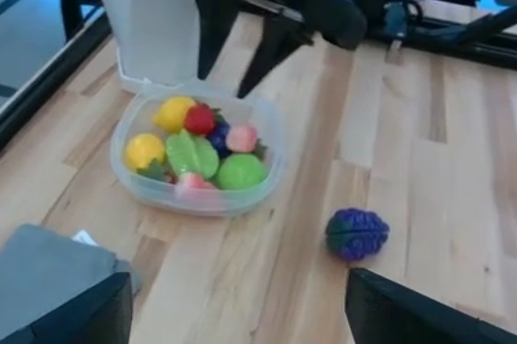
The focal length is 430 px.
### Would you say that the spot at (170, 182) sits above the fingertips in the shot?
yes

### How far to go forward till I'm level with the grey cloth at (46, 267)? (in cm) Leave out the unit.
23.9

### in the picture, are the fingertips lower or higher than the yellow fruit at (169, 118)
lower

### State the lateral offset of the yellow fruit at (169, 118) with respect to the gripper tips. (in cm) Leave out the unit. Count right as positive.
-4.3

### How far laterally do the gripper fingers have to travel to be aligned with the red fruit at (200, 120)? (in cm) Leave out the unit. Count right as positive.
-0.8

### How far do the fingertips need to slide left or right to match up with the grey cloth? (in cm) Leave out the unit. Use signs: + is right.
-14.5

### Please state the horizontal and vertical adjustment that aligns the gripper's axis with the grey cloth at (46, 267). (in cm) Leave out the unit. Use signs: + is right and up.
[-14.5, -11.6]

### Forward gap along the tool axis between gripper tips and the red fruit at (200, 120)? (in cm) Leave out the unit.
35.2

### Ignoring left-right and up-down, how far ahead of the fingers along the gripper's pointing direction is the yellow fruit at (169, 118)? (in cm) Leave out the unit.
38.5

